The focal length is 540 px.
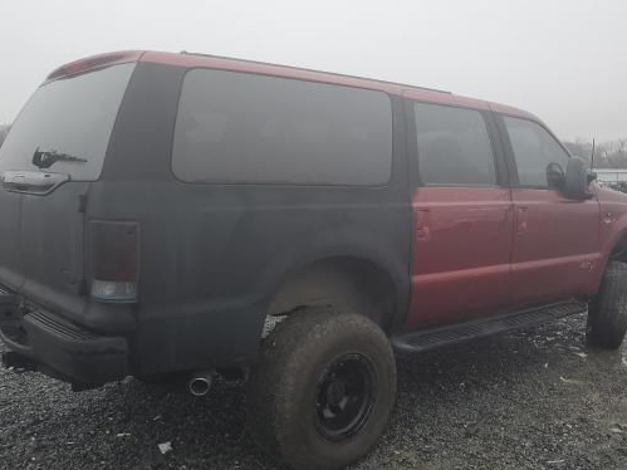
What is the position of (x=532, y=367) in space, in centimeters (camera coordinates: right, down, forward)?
(178, 108, 426)

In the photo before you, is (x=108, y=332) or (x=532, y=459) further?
(x=532, y=459)

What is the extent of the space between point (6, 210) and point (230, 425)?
174cm

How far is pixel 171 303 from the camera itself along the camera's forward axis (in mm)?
2303

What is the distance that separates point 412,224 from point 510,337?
2.64 meters

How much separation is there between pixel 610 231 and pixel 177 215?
3.82 meters

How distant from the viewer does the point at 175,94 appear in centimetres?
241

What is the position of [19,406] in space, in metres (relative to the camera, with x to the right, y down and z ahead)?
(-1.89, 1.10, 3.49)

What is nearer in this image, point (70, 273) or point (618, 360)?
point (70, 273)

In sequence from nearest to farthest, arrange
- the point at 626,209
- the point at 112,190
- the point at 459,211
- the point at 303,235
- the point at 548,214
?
the point at 112,190 → the point at 303,235 → the point at 459,211 → the point at 548,214 → the point at 626,209

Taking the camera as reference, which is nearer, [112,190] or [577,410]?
[112,190]

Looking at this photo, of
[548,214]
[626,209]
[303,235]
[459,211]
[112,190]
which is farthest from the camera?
[626,209]

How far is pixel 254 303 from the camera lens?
2501 millimetres

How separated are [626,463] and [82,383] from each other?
2.81 metres

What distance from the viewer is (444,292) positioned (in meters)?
3.28

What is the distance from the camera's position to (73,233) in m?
2.29

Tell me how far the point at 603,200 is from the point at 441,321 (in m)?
2.11

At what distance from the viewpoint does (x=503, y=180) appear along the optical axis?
3710mm

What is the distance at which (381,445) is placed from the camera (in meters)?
3.00

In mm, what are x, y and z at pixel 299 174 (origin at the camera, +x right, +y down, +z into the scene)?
(-68, -305, 2711)

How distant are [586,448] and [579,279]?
1686mm

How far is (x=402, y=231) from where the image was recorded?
9.96ft

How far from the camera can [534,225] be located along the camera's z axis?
150 inches
